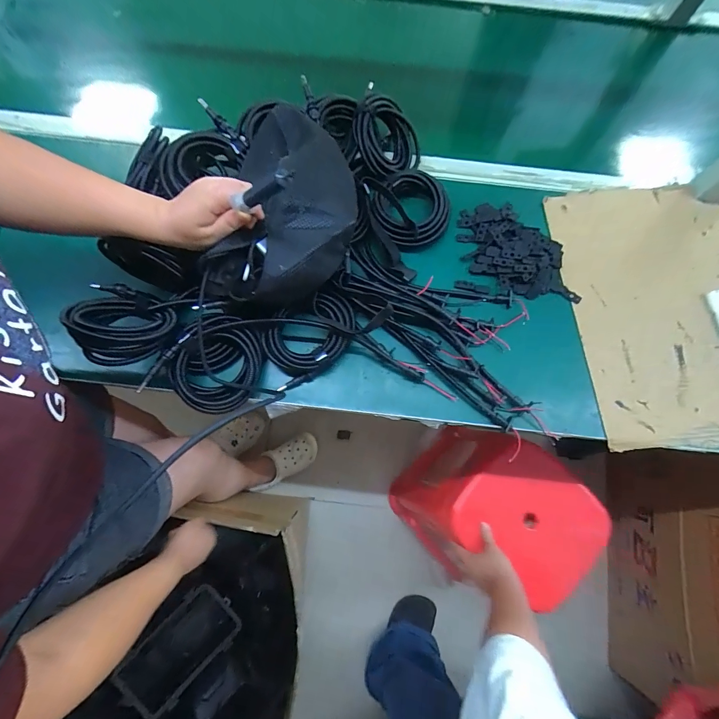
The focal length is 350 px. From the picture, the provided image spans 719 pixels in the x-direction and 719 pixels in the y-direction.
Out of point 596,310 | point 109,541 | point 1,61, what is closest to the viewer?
point 109,541

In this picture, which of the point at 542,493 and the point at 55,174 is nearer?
the point at 55,174

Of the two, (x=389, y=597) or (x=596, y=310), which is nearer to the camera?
(x=596, y=310)

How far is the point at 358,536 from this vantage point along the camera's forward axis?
108.3cm

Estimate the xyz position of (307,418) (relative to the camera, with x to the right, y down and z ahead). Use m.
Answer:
(-0.173, 0.197, 1.171)

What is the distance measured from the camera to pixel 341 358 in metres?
0.500

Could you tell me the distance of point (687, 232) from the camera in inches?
21.65

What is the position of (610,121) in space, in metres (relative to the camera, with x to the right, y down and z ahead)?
(0.594, -0.563, 0.832)

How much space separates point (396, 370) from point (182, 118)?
0.999 m

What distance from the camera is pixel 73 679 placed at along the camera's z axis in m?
0.300

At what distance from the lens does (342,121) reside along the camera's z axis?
0.557m

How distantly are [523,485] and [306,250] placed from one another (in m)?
0.621

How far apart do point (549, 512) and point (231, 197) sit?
75.9 cm

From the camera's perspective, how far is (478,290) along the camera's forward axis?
1.715ft

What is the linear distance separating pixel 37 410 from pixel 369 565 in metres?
1.040

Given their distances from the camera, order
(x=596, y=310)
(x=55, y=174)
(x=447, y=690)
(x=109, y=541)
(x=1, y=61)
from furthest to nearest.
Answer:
1. (x=1, y=61)
2. (x=447, y=690)
3. (x=596, y=310)
4. (x=109, y=541)
5. (x=55, y=174)

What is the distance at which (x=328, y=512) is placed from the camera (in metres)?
1.106

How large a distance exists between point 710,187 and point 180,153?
0.774 metres

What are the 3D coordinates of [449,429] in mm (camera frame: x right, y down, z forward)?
(274, 214, 1072)

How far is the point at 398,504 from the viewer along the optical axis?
1061 millimetres

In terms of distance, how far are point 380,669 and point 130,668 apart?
0.641 m

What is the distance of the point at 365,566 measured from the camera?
1060 millimetres

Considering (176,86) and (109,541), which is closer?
(109,541)
